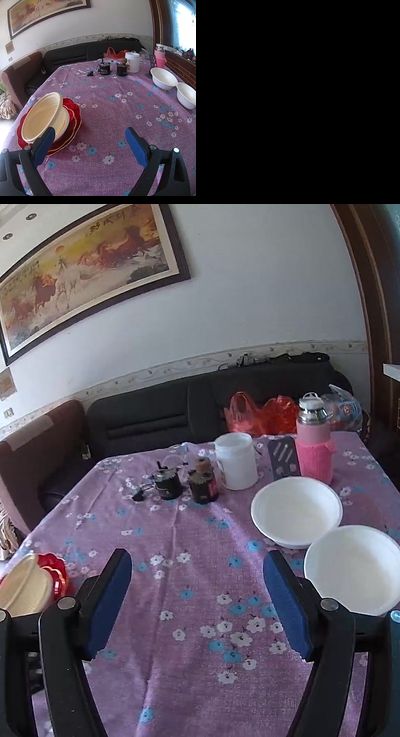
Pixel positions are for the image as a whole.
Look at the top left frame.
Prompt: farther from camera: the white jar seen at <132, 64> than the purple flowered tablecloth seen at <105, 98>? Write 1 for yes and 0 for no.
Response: 1

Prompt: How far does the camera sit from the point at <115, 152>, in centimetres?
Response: That's 18.5cm.

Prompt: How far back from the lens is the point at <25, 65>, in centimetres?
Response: I'd estimate 108.0cm.

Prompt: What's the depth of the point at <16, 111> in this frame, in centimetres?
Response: It's 107.5cm away.

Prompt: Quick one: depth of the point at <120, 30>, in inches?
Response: That's 54.6in.

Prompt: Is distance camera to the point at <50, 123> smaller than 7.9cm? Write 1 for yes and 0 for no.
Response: 0

